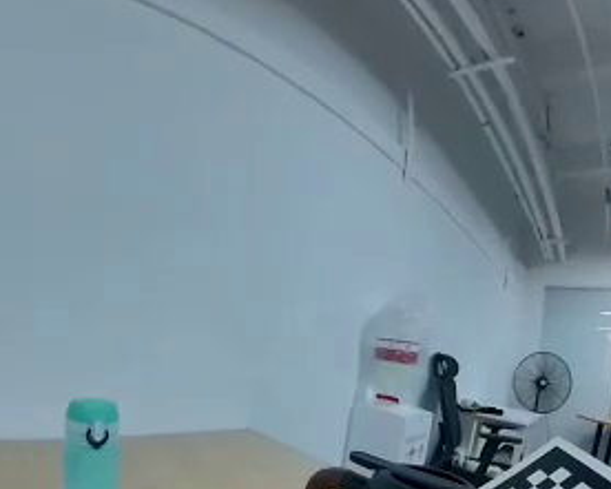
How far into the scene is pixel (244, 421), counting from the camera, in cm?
Around 107.7 centimeters
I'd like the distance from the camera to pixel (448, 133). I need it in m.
Around 2.983 meters
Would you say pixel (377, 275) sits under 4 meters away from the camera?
Yes
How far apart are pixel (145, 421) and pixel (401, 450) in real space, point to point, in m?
Around 1.143 meters
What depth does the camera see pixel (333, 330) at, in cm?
Around 150.7 centimeters
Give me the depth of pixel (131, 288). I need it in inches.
Around 35.3 inches
